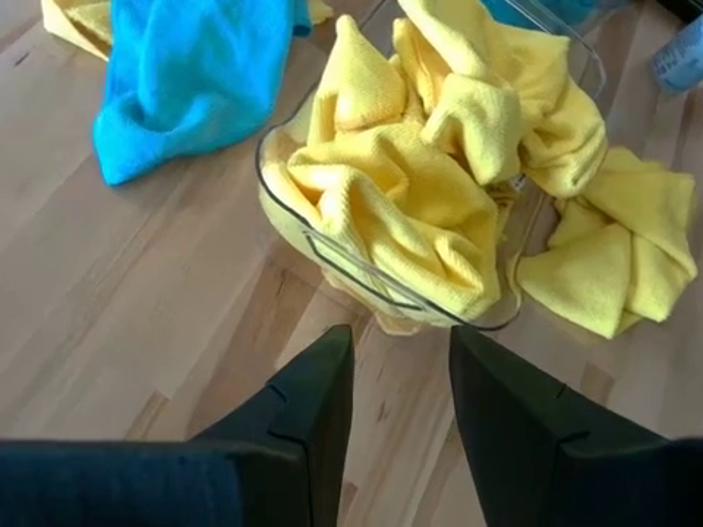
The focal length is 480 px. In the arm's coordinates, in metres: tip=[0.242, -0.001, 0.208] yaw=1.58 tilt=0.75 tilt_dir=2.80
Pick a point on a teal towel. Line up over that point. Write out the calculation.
Teal towel: at (199, 56)
Spot straight below the gripper: (277, 409)
Gap right in the picture ≈ -0.075 m
Gap up in the picture ≈ 0.235 m
Picture right, in the arm's axes = (cos(yaw), sin(yaw)) = (cos(1.58), sin(1.58)) = (-0.009, 1.000)
Picture up, in the arm's axes = (-sin(yaw), cos(yaw)) = (-1.000, -0.009)
Move = gap right * picture right + gap up * picture up = -0.075 * (-0.009, 1.000) + 0.235 * (-1.000, -0.009) = (-0.234, -0.077) m
New position = tip + move = (0.242, -0.001) + (-0.234, -0.077) = (0.008, -0.078) m
Length of the move = sqrt((-0.234)^2 + (-0.077)^2) = 0.246 m
Lined up before moving (within 0.02 m)? 0.246 >= 0.02, so no
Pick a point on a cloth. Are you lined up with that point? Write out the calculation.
Cloth: at (612, 273)
Spot straight below the gripper: (277, 409)
Gap right in the picture ≈ 0.270 m
Gap up in the picture ≈ 0.115 m
Picture right, in the arm's axes = (cos(yaw), sin(yaw)) = (cos(1.58), sin(1.58)) = (-0.009, 1.000)
Picture up, in the arm's axes = (-sin(yaw), cos(yaw)) = (-1.000, -0.009)
Move = gap right * picture right + gap up * picture up = 0.270 * (-0.009, 1.000) + 0.115 * (-1.000, -0.009) = (-0.117, 0.269) m
New position = tip + move = (0.242, -0.001) + (-0.117, 0.269) = (0.125, 0.268) m
Length of the move = sqrt((-0.117)^2 + 0.269^2) = 0.293 m
Lined up (within 0.02 m)? 0.293 >= 0.02, so no
